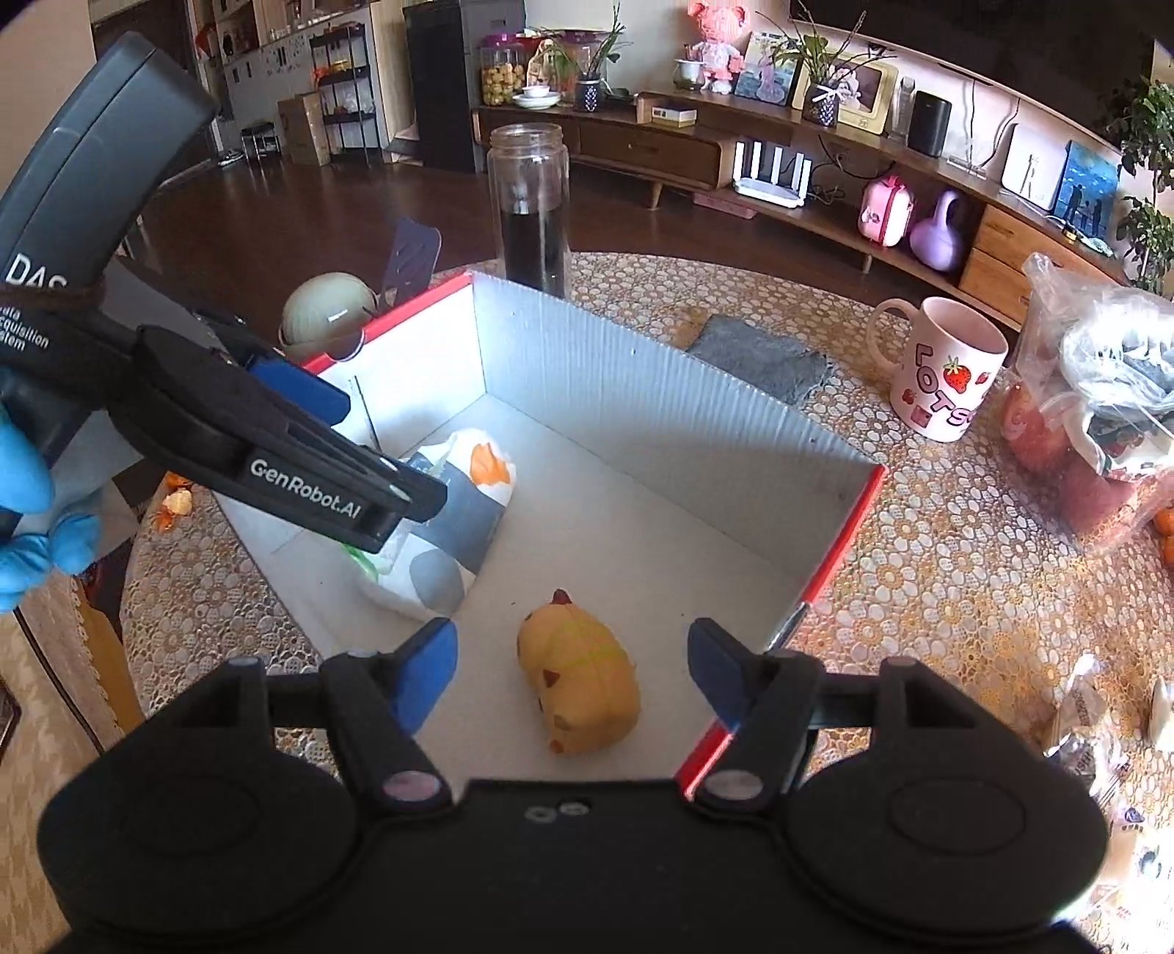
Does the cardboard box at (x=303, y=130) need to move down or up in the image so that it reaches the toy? Down
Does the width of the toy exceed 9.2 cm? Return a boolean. False
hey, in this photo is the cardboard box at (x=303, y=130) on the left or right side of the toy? Left
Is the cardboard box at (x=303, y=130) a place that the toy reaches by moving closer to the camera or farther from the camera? Farther
